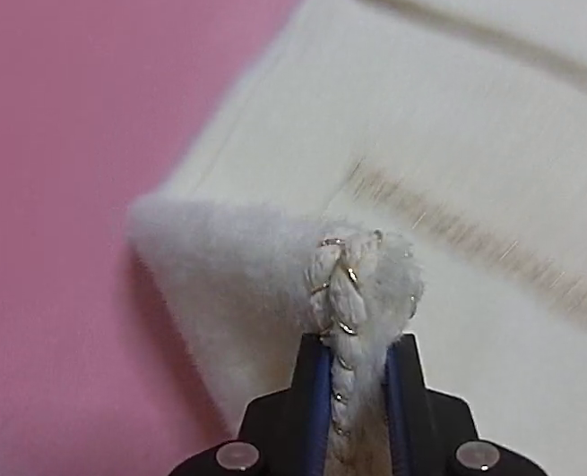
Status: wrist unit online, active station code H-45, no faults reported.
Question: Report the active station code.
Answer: The active station code is H-45.

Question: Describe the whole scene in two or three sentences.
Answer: A dark two-fingered gripper is at a piece of soft, cream-white fabric with a braided cord that has shiny metallic thread running through it. A corner of the fabric is folded over, and a tan stitched-looking line runs across its flatter part. The fabric rests on a plain pink surface.

Question: Checking: how far is pixel (130,459) from my camera right now?
Answer: 24.3 centimeters

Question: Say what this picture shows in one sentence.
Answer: The picture shows a close-up of a gripper's dark fingers on either side of a braided cord on fuzzy cream fabric, against a pink background.

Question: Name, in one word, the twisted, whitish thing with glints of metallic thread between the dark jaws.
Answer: Cord

Question: How far from the camera would you say the point at (509,100) is?
Answer: 28.8 centimeters

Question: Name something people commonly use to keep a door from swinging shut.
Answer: A doorstop

